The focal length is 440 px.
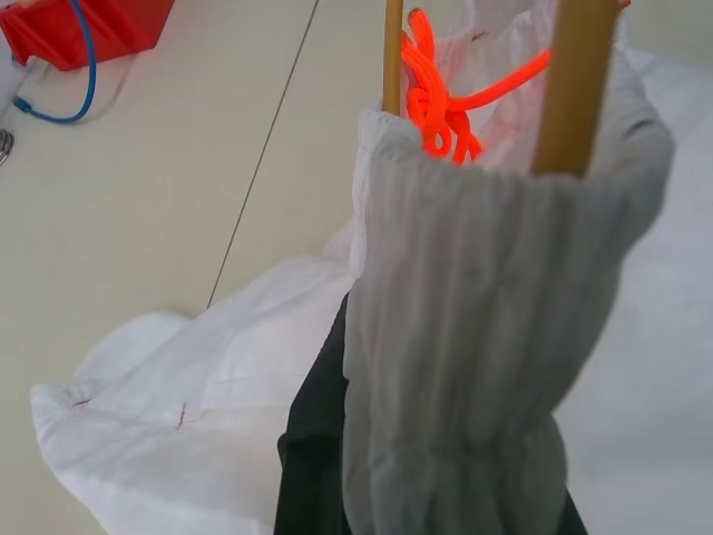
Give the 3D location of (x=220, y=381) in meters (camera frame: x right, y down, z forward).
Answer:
(-0.066, 0.054, 0.212)

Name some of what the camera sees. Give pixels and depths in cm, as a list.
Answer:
- bunched waistband [468,336]: 6.6 cm

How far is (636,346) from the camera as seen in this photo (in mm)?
168

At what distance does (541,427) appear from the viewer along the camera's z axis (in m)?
0.067

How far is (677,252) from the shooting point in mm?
175

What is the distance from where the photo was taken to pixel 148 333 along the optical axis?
26.6 cm

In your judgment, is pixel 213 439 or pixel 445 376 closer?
pixel 445 376

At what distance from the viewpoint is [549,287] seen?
65 millimetres

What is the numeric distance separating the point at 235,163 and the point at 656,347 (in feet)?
0.896

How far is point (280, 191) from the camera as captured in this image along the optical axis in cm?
28.5

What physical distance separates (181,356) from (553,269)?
217 mm

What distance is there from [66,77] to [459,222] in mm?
577

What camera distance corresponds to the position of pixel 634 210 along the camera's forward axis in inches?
2.64

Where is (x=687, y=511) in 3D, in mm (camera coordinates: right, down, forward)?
(109, 79, 144)

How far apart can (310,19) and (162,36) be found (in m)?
0.187

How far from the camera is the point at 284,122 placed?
0.313m

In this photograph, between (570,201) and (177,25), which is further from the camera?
(177,25)

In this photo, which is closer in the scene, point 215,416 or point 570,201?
point 570,201
